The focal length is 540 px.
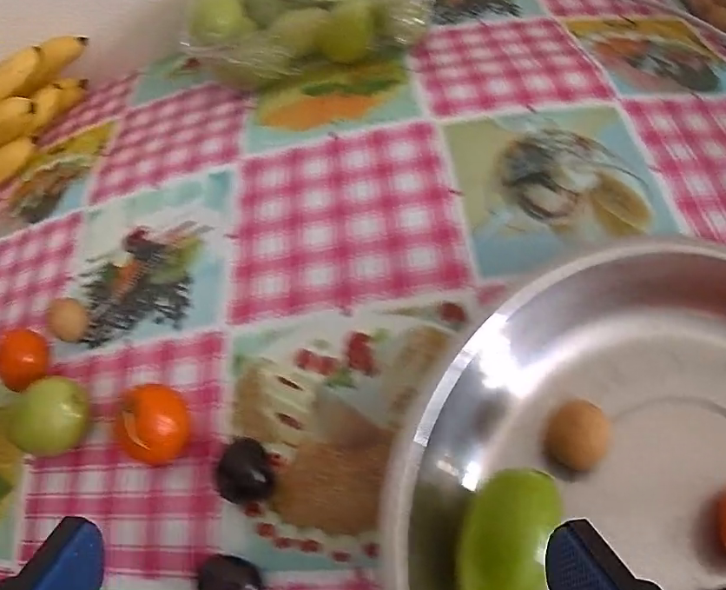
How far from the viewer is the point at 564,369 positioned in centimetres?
21.5

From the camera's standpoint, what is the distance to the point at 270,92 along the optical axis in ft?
1.24

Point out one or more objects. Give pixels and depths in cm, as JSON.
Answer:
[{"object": "steel plate", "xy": [702, 360], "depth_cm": 20.3}, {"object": "green fruit", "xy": [511, 560], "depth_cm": 15.3}, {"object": "brown fruit", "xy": [576, 434], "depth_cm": 18.3}]

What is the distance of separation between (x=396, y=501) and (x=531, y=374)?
82 millimetres

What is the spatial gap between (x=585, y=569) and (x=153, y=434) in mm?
182

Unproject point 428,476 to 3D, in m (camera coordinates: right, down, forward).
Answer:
(0.024, 0.064, 0.181)

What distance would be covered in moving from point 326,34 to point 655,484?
1.118ft

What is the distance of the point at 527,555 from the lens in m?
0.15

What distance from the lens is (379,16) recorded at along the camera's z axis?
0.34 meters

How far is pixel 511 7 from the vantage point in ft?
1.28

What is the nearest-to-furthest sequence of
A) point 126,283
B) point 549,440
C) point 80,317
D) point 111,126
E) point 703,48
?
point 549,440 → point 80,317 → point 126,283 → point 703,48 → point 111,126

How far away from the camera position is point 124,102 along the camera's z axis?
17.02 inches

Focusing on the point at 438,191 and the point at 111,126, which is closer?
the point at 438,191

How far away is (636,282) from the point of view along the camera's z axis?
8.26 inches

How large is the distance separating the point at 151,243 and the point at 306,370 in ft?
0.47

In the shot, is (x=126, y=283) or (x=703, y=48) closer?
(x=126, y=283)

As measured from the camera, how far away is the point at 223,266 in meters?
0.29

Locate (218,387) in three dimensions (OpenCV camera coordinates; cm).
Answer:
(-6.9, 4.4, 24.7)
